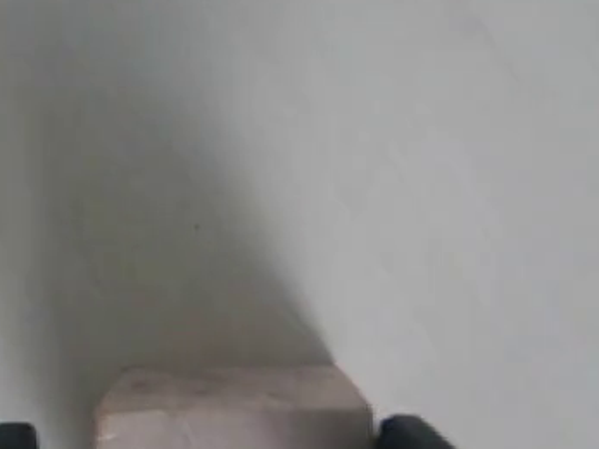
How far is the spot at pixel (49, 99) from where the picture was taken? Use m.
0.149 metres.

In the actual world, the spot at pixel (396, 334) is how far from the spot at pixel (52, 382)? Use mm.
I get 63 millimetres.

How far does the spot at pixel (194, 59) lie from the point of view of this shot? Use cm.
Around 15.1 centimetres.

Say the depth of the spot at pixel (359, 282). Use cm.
I'd estimate 15.5 centimetres.

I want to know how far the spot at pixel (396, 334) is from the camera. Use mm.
I'd estimate 156 millimetres.

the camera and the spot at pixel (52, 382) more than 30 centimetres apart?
no

